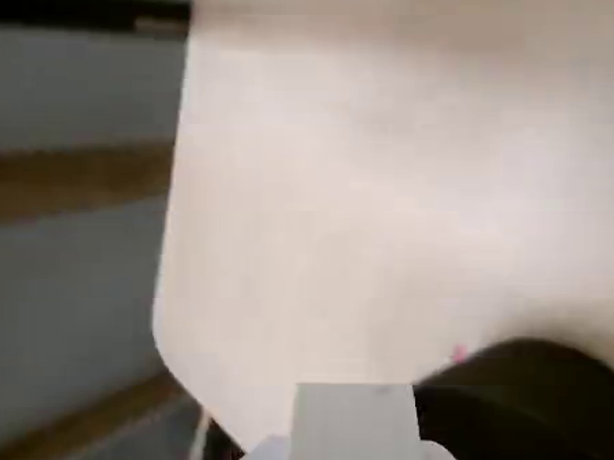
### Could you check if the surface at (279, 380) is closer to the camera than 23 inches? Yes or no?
yes

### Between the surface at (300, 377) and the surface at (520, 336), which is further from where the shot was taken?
surface at (300, 377)

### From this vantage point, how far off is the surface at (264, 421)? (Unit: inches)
15.0

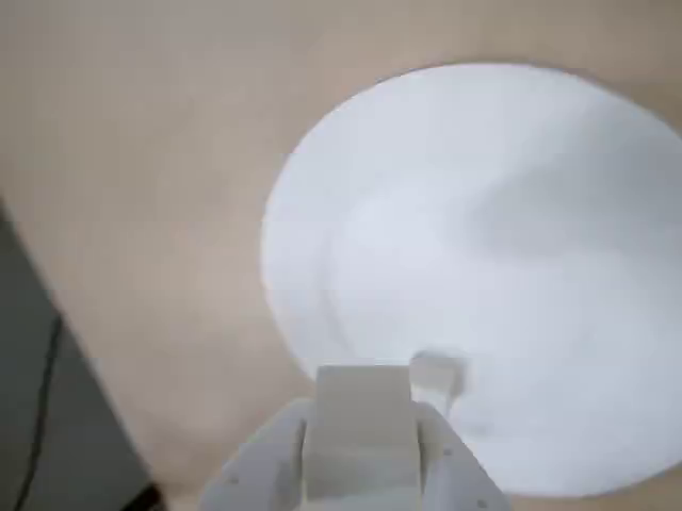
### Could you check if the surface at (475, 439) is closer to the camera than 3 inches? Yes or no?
no

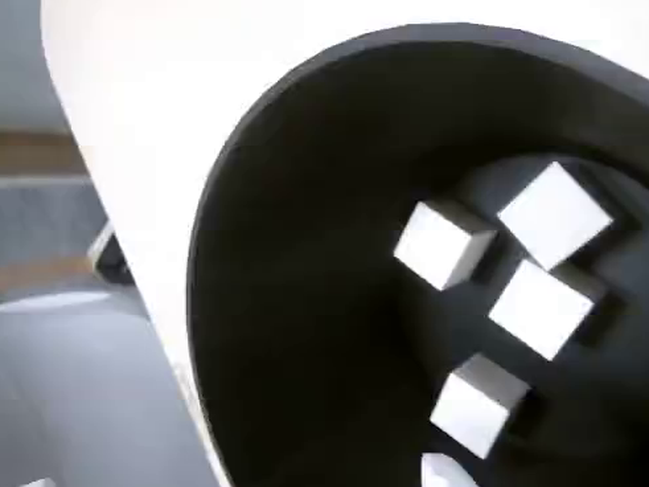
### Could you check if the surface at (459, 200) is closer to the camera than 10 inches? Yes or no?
yes

